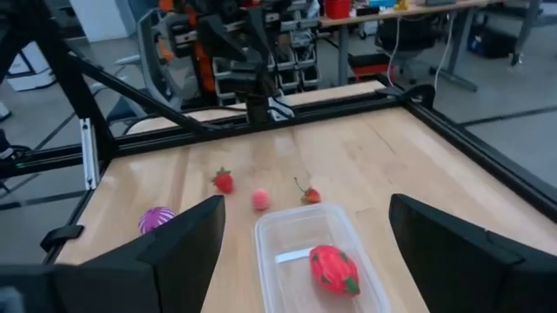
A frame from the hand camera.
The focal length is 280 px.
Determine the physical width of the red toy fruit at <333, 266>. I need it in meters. Best guess: 0.051 meters.
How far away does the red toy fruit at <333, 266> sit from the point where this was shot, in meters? It's about 0.317 meters away.
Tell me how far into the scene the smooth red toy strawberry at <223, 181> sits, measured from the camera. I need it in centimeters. It's about 50.3 centimeters away.
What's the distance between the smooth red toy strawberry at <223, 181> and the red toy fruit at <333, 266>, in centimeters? Just about 25.9 centimeters.
